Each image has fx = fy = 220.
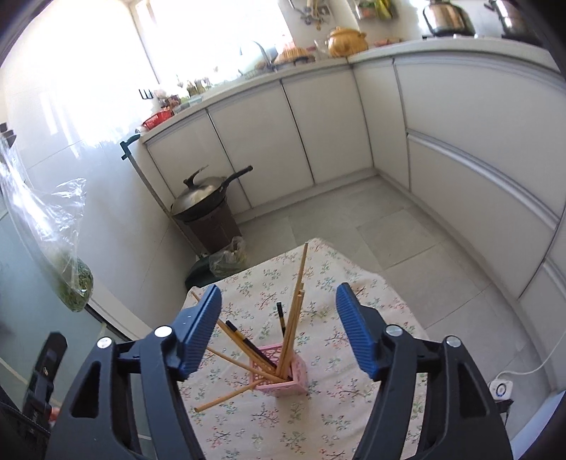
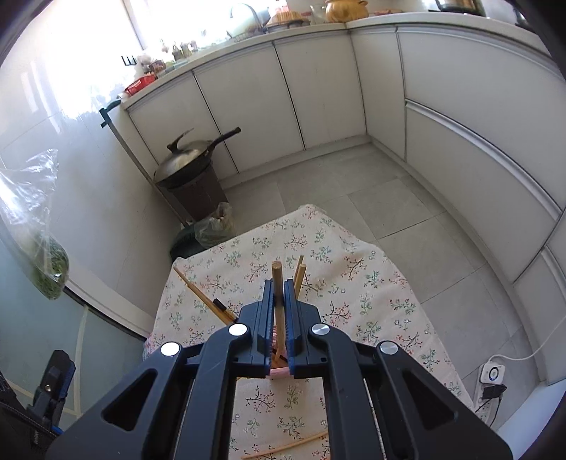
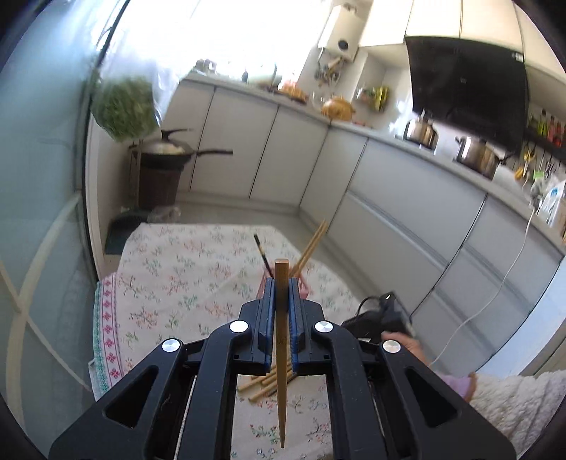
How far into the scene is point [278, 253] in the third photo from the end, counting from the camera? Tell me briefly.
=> Looks like 107.1 centimeters.
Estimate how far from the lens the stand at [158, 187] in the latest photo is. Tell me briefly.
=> It's about 89.9 centimeters away.
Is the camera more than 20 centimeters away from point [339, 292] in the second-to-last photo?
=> Yes
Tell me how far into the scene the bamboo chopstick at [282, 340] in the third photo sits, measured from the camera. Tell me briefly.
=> Roughly 11.5 centimeters from the viewpoint.
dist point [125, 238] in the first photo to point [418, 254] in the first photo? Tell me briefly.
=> About 116.3 centimeters, straight-line.
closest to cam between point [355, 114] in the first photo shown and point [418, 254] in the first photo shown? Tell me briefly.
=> point [418, 254] in the first photo shown
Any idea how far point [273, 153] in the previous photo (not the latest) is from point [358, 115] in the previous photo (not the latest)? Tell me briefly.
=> The distance is about 55.7 centimeters.
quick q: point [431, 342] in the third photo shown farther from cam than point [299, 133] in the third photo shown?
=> No
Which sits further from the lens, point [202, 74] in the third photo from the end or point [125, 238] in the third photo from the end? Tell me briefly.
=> That's point [202, 74] in the third photo from the end.
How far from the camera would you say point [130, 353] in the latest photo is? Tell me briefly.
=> The camera is 24.3 centimeters from point [130, 353] in the latest photo.
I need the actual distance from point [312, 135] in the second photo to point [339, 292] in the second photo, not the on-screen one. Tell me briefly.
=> The distance is about 98.3 centimeters.
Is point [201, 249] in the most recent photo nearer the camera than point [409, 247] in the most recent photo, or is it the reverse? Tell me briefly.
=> Should be point [201, 249] in the most recent photo.
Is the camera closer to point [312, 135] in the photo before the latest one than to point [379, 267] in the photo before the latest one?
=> No
